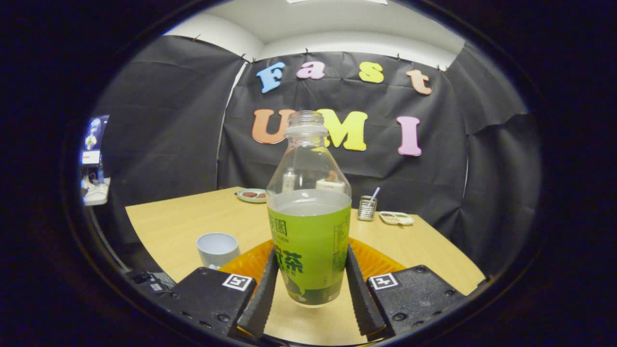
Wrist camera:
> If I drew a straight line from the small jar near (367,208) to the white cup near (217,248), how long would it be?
22.1 inches
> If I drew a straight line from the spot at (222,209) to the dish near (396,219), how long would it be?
28.4 inches
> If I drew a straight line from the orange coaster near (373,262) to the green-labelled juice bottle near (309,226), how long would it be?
2.3 inches
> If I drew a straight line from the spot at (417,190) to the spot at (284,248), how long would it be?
34.9 inches
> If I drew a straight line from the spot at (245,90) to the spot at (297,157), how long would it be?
55.5 inches
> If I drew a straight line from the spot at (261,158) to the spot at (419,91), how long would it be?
48.3 inches
